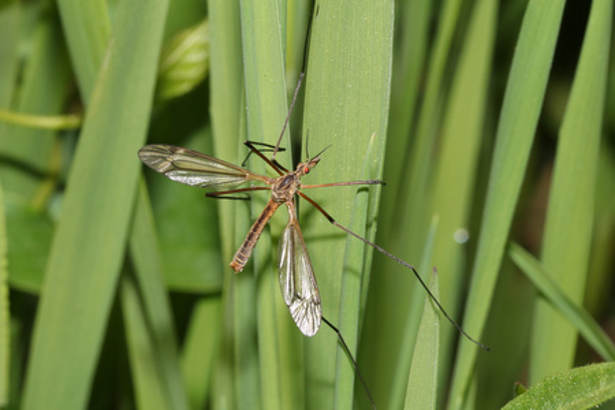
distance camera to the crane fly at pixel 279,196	14 cm.
